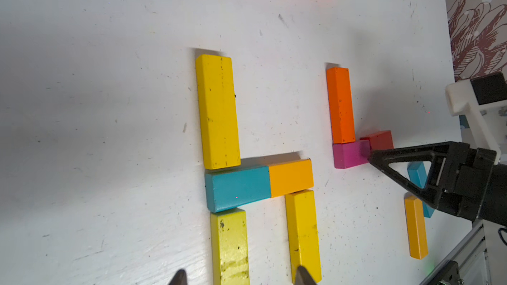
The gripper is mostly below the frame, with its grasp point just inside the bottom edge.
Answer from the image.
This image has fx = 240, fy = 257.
Input: The yellow block at [215, 95]: still ahead of the fingertips after they advance 0.088 meters in the direction they face? (yes/no)
Output: yes
Input: Figure out whether the yellow block at [215, 95] lies left or right of the hand.
Output: left
Input: What vertical offset, in the gripper frame, lies between the yellow block at [215, 95] and the gripper's approach axis?
Output: up: 0.028 meters
